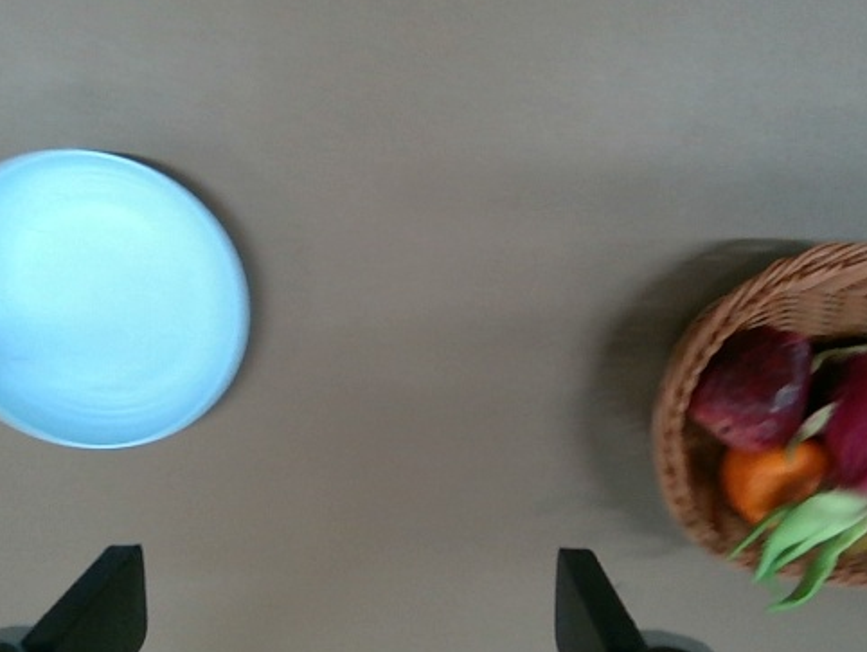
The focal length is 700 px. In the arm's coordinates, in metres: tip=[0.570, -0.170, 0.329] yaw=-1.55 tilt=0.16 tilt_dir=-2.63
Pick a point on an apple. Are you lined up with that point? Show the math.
Apple: at (750, 391)
Where the gripper would land: (342, 305)
Gap right in the image: about 0.259 m
Gap up in the image: about -0.049 m
Image right, in the arm's axes = (cos(yaw), sin(yaw)) = (cos(-1.55), sin(-1.55)) = (0.021, -1.000)
Image up, in the arm's axes = (-sin(yaw), cos(yaw)) = (1.000, 0.021)
Move = gap right * image right + gap up * image up = 0.259 * (0.021, -1.000) + (-0.049) * (1.000, 0.021) = (-0.044, -0.260) m
Target = tip + move = (0.570, -0.170) + (-0.044, -0.260) = (0.526, -0.430) m
Distance to move = sqrt((-0.044)^2 + (-0.260)^2) = 0.264 m
Lined up (within 0.02 m)? 0.264 >= 0.02, so no
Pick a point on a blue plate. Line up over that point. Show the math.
Blue plate: at (81, 299)
Where the gripper would land: (342, 305)
Gap right in the image: about -0.174 m
Gap up in the image: about 0.011 m
Image right, in the arm's axes = (cos(yaw), sin(yaw)) = (cos(-1.55), sin(-1.55)) = (0.021, -1.000)
Image up, in the arm's axes = (-sin(yaw), cos(yaw)) = (1.000, 0.021)
Move = gap right * image right + gap up * image up = -0.174 * (0.021, -1.000) + 0.011 * (1.000, 0.021) = (0.007, 0.174) m
Target = tip + move = (0.570, -0.170) + (0.007, 0.174) = (0.577, 0.004) m
Distance to move = sqrt(0.007^2 + 0.174^2) = 0.174 m
Lined up to begin with (within 0.02 m)? 0.174 >= 0.02, so no
